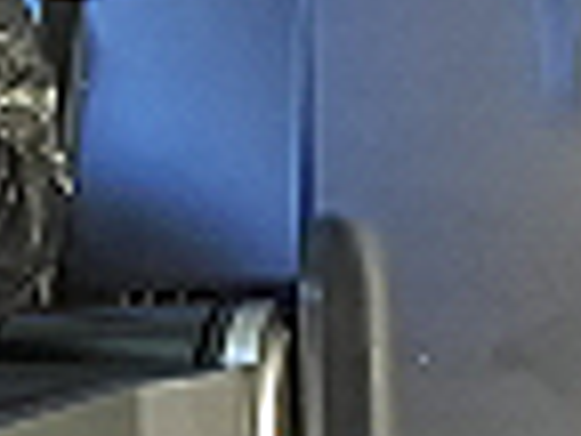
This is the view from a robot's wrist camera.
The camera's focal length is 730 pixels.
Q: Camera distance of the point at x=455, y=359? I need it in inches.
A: Roughly 15.3 inches.
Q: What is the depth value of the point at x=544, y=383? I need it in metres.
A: Its depth is about 0.384 metres.
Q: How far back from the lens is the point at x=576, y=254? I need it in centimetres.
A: Around 39.7 centimetres.
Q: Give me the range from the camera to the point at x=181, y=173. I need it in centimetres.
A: 46.0 centimetres.
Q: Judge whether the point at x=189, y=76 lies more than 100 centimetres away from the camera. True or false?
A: false
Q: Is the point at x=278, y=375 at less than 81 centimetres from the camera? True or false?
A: true
